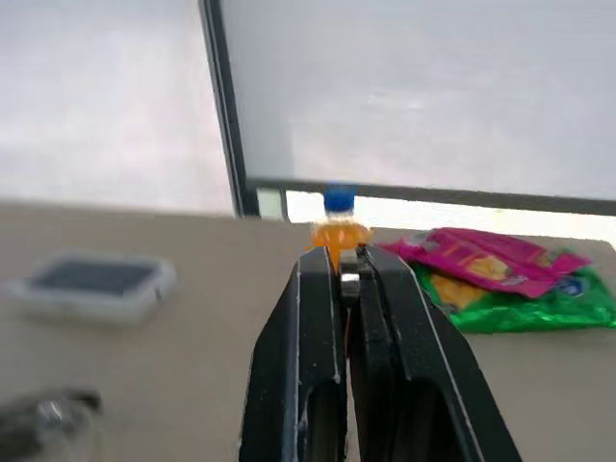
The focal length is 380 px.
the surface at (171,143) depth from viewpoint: 871mm
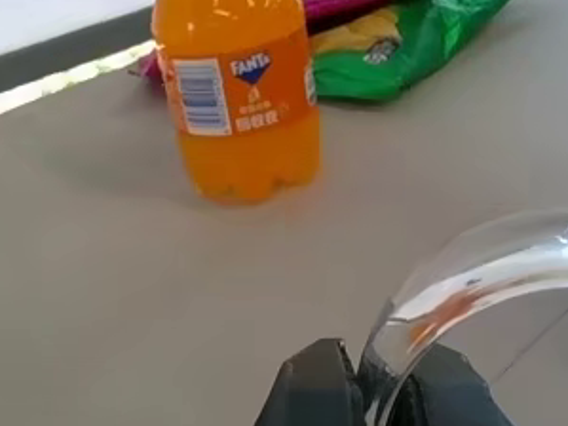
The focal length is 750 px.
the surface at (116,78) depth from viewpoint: 514mm
